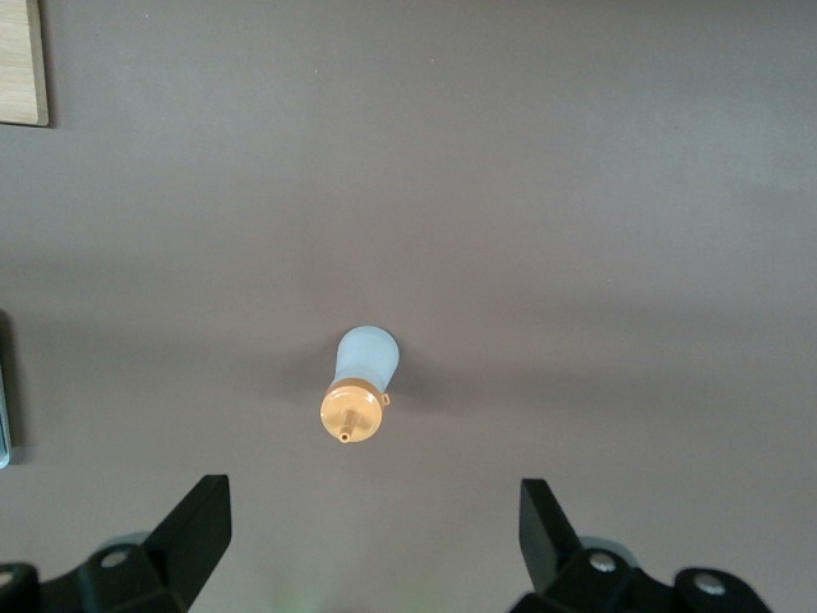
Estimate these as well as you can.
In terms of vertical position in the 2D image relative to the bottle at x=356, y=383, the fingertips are further down.
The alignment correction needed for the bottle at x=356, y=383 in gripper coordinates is 3.4 centimetres to the left and 3.5 centimetres down.
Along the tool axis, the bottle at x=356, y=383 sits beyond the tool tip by 26.1 centimetres.
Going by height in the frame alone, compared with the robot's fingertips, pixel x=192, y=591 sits lower.
